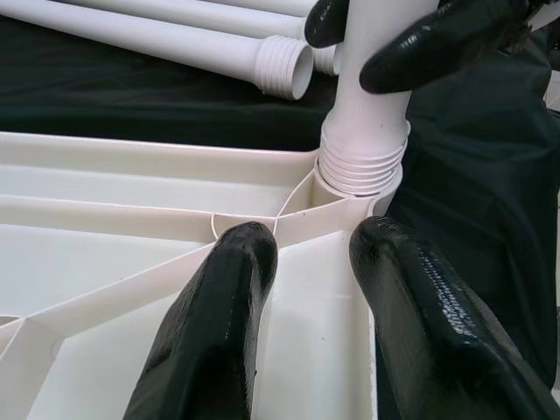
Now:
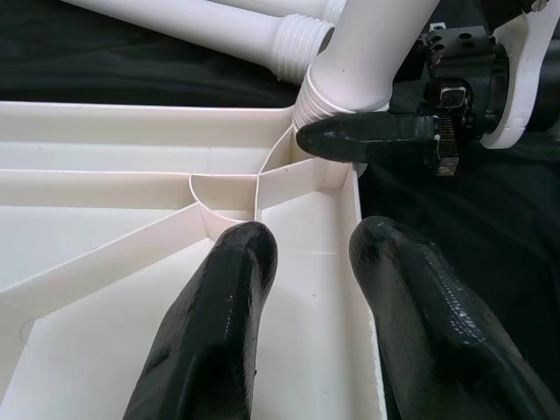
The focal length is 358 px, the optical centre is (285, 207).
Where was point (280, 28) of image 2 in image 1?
[261, 49]
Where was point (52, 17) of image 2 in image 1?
[65, 49]
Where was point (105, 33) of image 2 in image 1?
[110, 61]
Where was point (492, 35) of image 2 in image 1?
moved
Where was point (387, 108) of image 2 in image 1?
moved
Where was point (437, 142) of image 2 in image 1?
moved
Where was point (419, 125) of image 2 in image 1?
moved
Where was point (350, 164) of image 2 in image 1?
moved
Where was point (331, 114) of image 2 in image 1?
moved
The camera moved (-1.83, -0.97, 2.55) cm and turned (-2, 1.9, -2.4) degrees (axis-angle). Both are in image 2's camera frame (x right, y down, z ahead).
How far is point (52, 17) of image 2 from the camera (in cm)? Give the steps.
In image 1: (65, 49)
Lens distortion: small
Corrected for the turn = (65, 49) rotated by (2, -1.9, 2.4) degrees = (52, 21)
Disparity in y = 21 − 17 = 4 px, too small to triangulate
Depth by eye ≈ 29.7 cm
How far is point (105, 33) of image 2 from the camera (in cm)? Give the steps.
In image 1: (110, 61)
Lens distortion: small
Corrected for the turn = (110, 61) rotated by (2, -1.9, 2.4) degrees = (99, 36)
Disparity in x = 99 − 105 = -6 px, too small to triangulate
Depth by eye ≈ 28.5 cm
